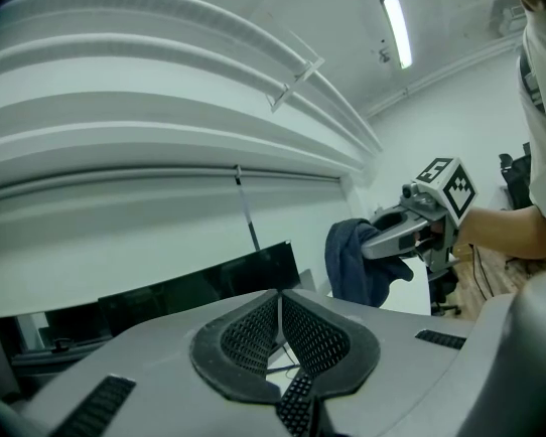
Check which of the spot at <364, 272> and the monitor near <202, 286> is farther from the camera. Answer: the monitor near <202, 286>
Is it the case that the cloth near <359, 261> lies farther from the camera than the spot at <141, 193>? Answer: no
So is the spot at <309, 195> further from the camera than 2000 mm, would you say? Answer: no
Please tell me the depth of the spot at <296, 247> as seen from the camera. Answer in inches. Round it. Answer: 49 in
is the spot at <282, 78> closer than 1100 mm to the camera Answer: no
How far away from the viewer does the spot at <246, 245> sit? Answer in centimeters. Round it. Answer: 97 cm
